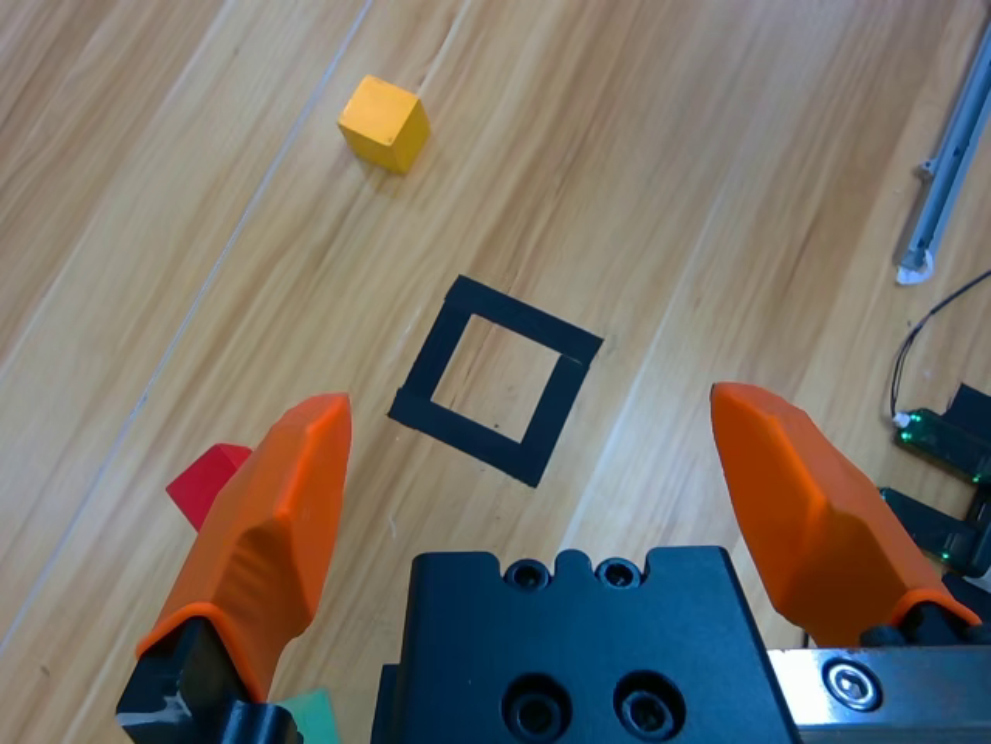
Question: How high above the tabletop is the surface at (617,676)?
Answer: 30.6 cm

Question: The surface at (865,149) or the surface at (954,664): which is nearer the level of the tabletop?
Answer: the surface at (865,149)

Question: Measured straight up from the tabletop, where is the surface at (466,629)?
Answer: 30.1 cm

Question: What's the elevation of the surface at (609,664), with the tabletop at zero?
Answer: 30.5 cm

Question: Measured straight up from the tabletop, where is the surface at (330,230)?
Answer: 0.0 cm

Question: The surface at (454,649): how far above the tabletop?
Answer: 30.3 cm

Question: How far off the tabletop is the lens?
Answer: 37.5 cm

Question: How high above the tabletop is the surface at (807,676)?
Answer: 30.1 cm

